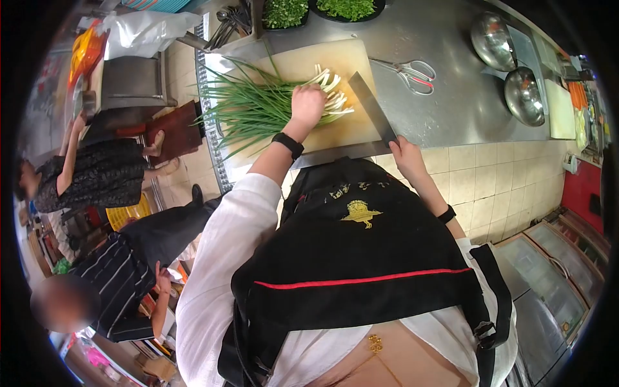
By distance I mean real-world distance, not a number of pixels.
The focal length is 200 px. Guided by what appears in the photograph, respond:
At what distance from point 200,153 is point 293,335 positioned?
1558 mm

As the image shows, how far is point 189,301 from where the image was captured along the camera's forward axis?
0.15 metres

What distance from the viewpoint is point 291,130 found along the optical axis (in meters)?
0.38

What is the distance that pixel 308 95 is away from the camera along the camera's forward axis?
38.5 centimetres

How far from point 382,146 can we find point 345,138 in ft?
0.35

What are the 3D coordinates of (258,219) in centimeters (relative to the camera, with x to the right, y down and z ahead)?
(-8.7, 4.0, 29.4)

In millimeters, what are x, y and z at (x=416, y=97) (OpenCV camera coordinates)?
(283, -269, 451)

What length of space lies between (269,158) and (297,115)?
0.394ft

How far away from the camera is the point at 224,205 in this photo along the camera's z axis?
296mm

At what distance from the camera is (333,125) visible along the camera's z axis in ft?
1.61

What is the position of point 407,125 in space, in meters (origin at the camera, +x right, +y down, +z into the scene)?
(0.257, -0.188, 0.484)

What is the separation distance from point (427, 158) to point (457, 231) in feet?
3.30

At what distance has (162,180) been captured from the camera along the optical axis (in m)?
1.37

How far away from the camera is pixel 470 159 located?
43.44 inches

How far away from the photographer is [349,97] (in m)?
0.46

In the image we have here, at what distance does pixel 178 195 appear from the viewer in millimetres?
1375

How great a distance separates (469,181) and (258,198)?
1.54 m
